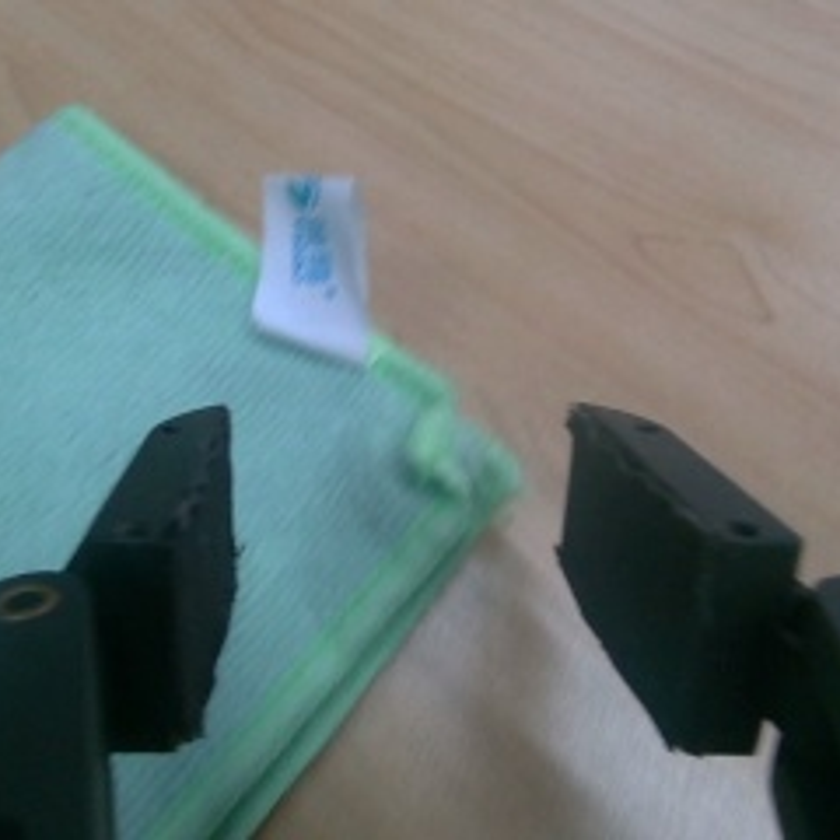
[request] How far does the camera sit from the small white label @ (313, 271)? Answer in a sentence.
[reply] The z-distance from the camera to the small white label @ (313, 271) is 6.2 in.
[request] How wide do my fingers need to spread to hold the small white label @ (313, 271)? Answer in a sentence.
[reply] Measured across, the small white label @ (313, 271) comes to 0.8 in.
